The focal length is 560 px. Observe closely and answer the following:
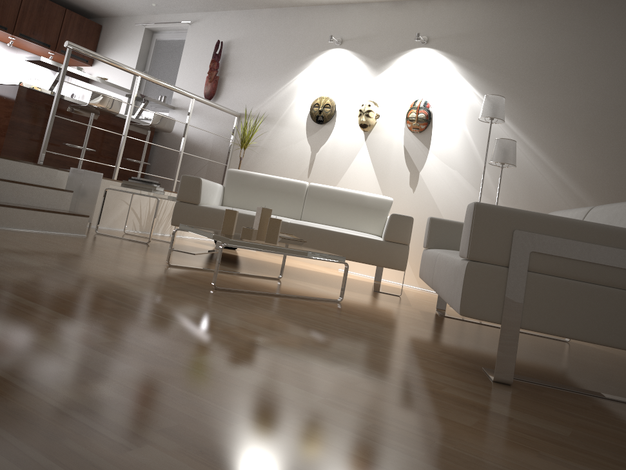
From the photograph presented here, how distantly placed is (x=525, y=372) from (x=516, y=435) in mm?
884

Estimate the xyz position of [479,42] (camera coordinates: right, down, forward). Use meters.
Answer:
(1.56, -1.78, 5.08)

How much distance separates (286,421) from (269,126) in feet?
17.4

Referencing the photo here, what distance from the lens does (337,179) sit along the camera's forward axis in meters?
5.75

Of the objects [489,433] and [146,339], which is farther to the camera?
[146,339]

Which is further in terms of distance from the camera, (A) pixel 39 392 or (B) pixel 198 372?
(B) pixel 198 372

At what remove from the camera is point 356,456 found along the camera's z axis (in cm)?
111

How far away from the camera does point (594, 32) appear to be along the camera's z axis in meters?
4.58

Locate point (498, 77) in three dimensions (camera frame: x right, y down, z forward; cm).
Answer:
(169, -141, 497)

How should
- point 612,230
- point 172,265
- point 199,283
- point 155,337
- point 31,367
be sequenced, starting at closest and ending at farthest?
point 31,367
point 155,337
point 612,230
point 199,283
point 172,265

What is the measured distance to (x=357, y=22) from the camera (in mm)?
5766

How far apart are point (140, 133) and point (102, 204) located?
2.59 meters

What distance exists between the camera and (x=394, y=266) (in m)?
4.09

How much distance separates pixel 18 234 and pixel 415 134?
348 centimetres

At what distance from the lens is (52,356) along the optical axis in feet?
4.35

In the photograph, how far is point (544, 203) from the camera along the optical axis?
4.73 metres

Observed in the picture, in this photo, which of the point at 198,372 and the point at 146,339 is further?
the point at 146,339

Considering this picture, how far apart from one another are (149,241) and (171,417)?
3550 mm

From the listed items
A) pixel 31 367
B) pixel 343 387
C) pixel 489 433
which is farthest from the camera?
pixel 343 387

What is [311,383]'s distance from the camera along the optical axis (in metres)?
1.52

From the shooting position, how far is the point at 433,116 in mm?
5266

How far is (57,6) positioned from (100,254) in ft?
18.6

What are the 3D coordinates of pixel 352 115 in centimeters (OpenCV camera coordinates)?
(41, -122, 571)
